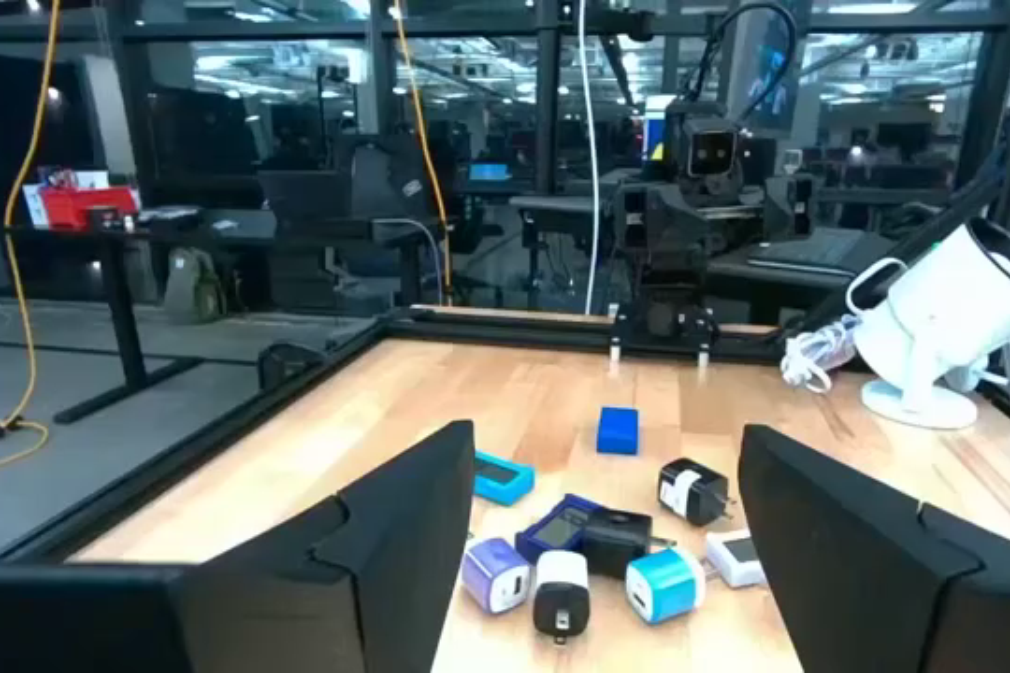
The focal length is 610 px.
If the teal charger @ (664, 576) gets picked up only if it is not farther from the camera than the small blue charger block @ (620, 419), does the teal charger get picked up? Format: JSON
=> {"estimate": "yes"}
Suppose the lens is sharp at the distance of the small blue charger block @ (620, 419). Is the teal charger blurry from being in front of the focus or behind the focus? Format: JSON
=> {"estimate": "in front of the focus"}
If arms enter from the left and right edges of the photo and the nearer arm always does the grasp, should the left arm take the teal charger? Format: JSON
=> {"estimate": "no"}
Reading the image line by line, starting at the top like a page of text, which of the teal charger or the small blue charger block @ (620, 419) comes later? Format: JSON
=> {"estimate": "the teal charger"}
